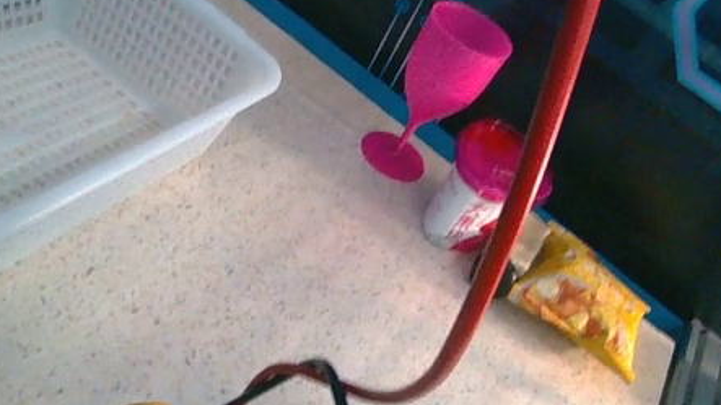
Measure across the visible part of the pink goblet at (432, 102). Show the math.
True size ~ 18.2 cm
Endpoints: (393, 177), (480, 13)
Size in the image = sqrt((480 - 393)**2 + (177 - 13)**2) = 186 px
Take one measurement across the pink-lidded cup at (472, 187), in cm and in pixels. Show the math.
True size ~ 12.7 cm
Endpoints: (447, 248), (501, 122)
Size in the image = sqrt((501 - 447)**2 + (248 - 122)**2) = 137 px
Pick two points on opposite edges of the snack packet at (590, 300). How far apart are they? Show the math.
True size ~ 11.3 cm
Endpoints: (533, 261), (636, 333)
Size in the image = sqrt((636 - 533)**2 + (333 - 261)**2) = 126 px
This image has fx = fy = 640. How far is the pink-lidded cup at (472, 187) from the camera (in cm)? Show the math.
Depth = focal length * true size / size in the image = 640 * 12.7 / 137 = 59.3 cm
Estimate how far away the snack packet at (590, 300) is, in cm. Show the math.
Depth = focal length * true size / size in the image = 640 * 11.3 / 126 = 57.4 cm
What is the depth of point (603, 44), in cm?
62.8
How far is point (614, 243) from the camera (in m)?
0.708
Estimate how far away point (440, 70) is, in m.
0.565
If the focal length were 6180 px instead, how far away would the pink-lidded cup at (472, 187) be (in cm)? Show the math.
Depth = focal length * true size / size in the image = 6180 * 12.7 / 137 = 572.9 cm
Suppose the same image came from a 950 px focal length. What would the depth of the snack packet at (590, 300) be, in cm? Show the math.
Depth = focal length * true size / size in the image = 950 * 11.3 / 126 = 85.2 cm
